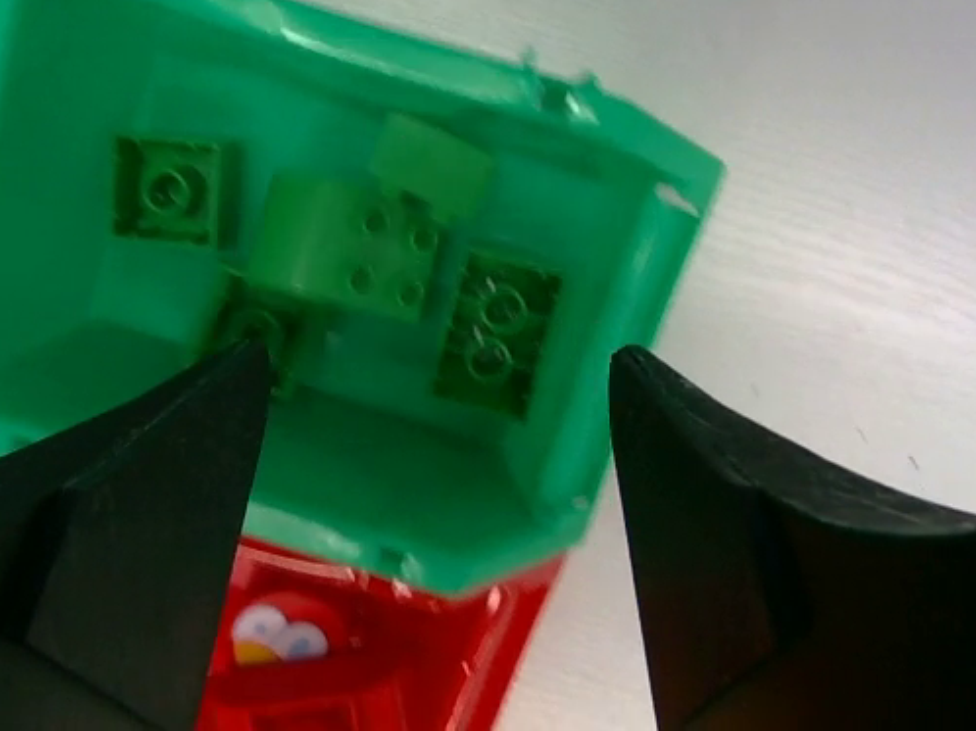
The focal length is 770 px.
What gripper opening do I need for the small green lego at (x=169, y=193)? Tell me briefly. The small green lego at (x=169, y=193): about 3.2 centimetres.
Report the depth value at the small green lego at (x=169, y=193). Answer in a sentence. The small green lego at (x=169, y=193) sits about 22.8 centimetres away.
